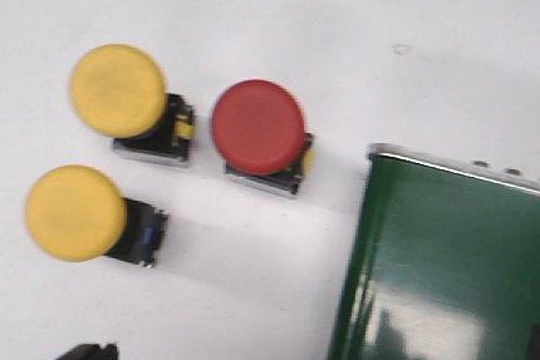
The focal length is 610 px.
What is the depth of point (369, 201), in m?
0.25
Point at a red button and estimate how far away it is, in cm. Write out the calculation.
Position in the image: (259, 122)
Endpoints: (236, 84), (279, 169)
Size in the image = √((279 - 236)² + (169 - 84)²) = 95 px
Physical size ≈ 3.9 cm
Distance = focal length · physical size / size in the image = 610 · 3.9 / 95 = 25.0 cm
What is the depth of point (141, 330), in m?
0.31
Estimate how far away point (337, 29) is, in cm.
32.6
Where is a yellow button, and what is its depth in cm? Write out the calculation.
Position in the image: (74, 203)
Endpoints: (40, 178), (110, 247)
Size in the image = √((110 - 40)² + (247 - 178)²) = 98 px
Physical size ≈ 3.8 cm
Distance = focal length · physical size / size in the image = 610 · 3.8 / 98 = 23.7 cm
